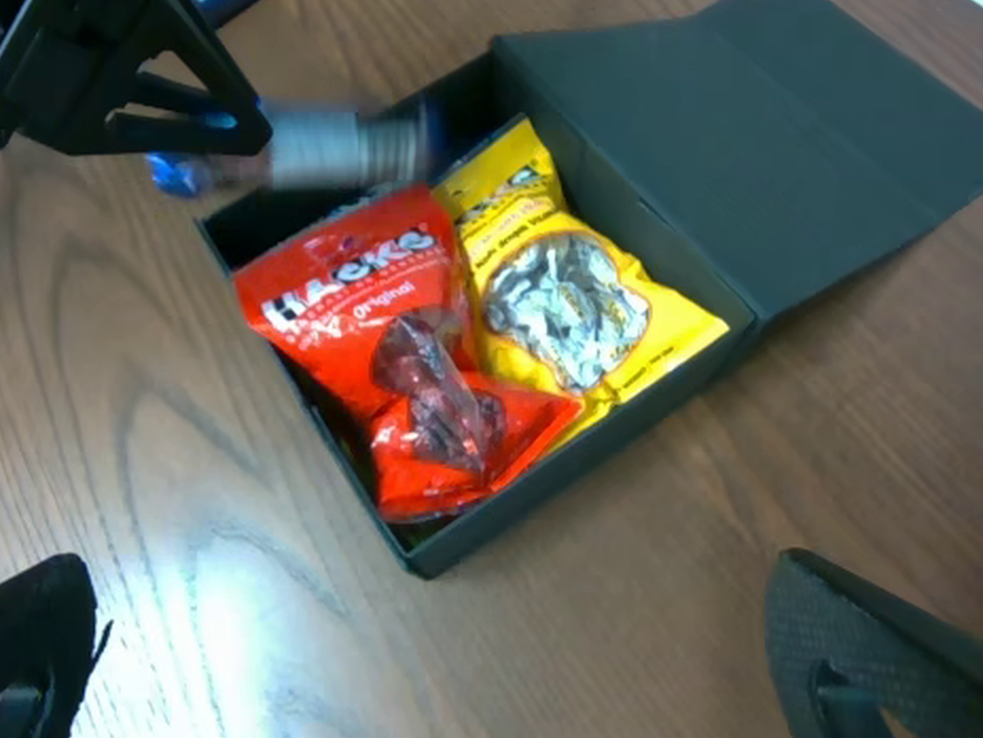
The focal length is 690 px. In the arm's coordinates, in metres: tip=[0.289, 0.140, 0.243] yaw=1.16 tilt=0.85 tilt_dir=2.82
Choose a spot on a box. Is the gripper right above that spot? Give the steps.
Box: at (767, 149)
Spot straight below the gripper: (475, 643)
Gap right in the picture ≈ 0.167 m
Gap up in the picture ≈ 0.247 m
Picture right, in the arm's axes = (cos(yaw), sin(yaw)) = (cos(1.16), sin(1.16)) = (0.399, 0.917)
Picture up, in the arm's axes = (-sin(yaw), cos(yaw)) = (-0.917, 0.399)
Move = gap right · picture right + gap up · picture up = 0.167 · (0.399, 0.917) + 0.247 · (-0.917, 0.399) = (-0.160, 0.252) m
New position = tip + move = (0.289, 0.140) + (-0.160, 0.252) = (0.129, 0.392) m
Distance to move = √((-0.160)² + 0.252²) = 0.299 m
Lined up (within 0.02 m)? 0.299 ≥ 0.02, so no
